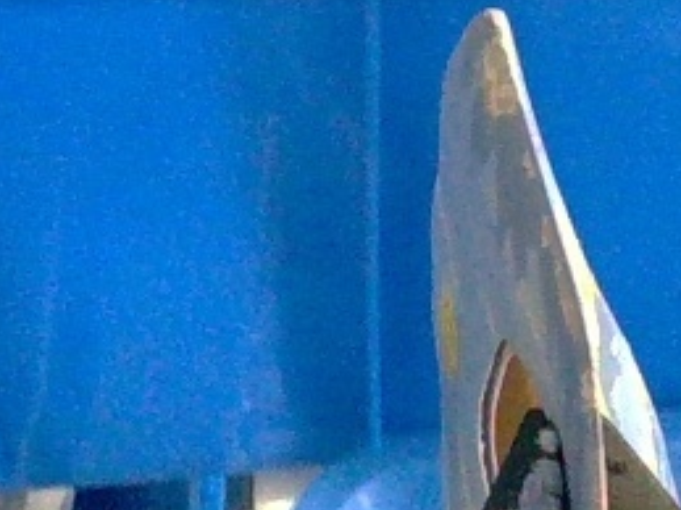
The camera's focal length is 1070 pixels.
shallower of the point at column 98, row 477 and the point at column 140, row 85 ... point at column 140, row 85
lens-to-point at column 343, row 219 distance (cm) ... 25
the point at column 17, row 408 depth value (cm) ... 28
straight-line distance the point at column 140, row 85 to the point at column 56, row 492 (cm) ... 14
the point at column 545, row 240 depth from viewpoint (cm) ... 9
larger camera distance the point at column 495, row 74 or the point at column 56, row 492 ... point at column 56, row 492
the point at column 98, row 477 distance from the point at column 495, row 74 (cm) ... 22
